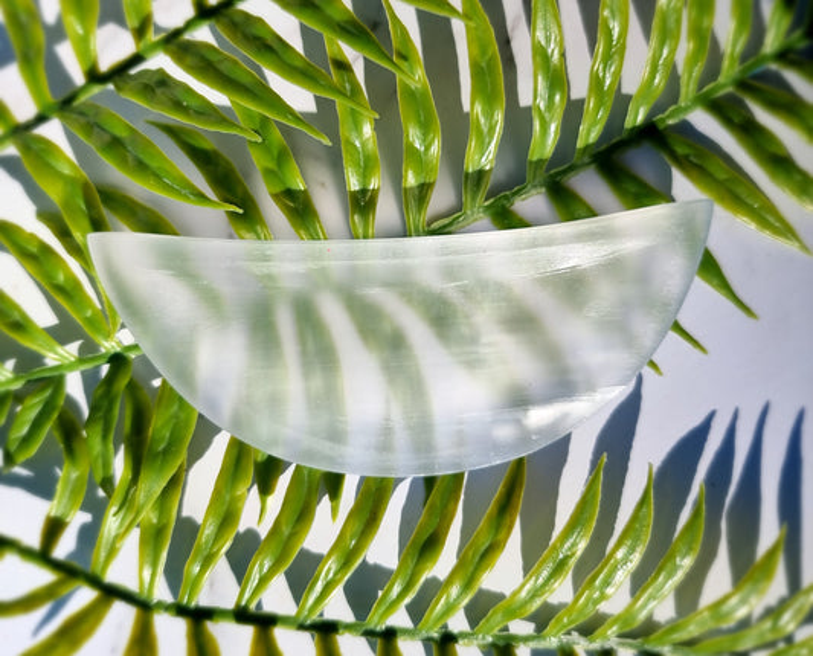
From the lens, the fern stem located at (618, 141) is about ten inches away.
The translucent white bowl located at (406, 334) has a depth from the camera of nine inches.
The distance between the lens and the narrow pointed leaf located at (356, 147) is nine inches.
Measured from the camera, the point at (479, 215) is ten inches away.
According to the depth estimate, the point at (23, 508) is ten inches from the camera.
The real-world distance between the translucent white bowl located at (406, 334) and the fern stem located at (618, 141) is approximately three inches.
